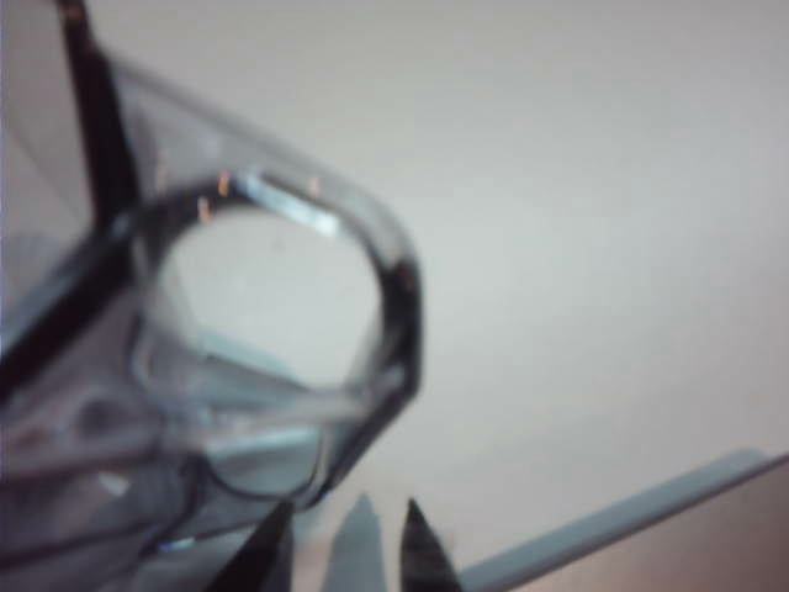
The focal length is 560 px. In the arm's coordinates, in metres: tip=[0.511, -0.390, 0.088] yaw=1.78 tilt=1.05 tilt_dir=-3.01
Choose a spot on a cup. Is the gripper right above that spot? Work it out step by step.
Cup: at (270, 296)
Spot straight below the gripper: (340, 549)
Gap right in the picture ≈ -0.025 m
Gap up in the picture ≈ 0.062 m
Picture right, in the arm's axes = (cos(yaw), sin(yaw)) = (cos(1.78), sin(1.78)) = (-0.208, 0.978)
Picture up, in the arm's axes = (-sin(yaw), cos(yaw)) = (-0.978, -0.208)
Move = gap right · picture right + gap up · picture up = -0.025 · (-0.208, 0.978) + 0.062 · (-0.978, -0.208) = (-0.055, -0.037) m
Goal = tip + move = (0.511, -0.390) + (-0.055, -0.037) = (0.456, -0.427) m
Distance to move = √((-0.055)² + (-0.037)²) = 0.066 m
Lined up (within 0.02 m)? 0.066 ≥ 0.02, so no
